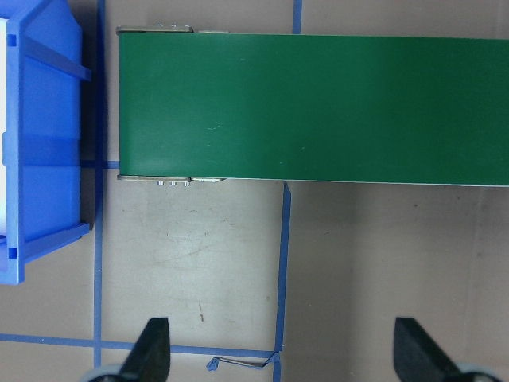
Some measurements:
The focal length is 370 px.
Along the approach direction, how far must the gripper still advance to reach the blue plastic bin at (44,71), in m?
0.227
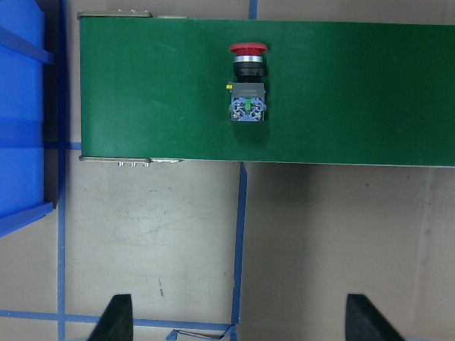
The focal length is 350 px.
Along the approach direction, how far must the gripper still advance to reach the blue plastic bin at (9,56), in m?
0.223
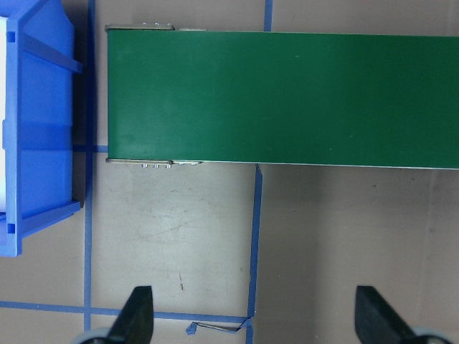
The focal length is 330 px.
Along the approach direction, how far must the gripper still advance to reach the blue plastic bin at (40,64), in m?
0.226
